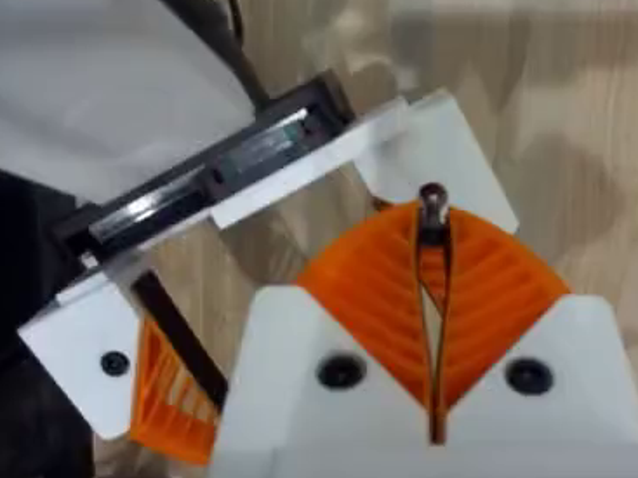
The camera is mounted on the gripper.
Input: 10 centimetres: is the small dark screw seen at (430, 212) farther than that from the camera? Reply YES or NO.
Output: YES.
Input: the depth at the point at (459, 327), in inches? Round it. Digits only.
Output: 6
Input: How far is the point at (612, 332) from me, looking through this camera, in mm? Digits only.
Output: 142
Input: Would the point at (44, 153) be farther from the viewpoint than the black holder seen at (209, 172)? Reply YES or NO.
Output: NO.
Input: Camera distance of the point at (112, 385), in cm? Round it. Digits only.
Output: 25
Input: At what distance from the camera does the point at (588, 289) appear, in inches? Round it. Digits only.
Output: 15
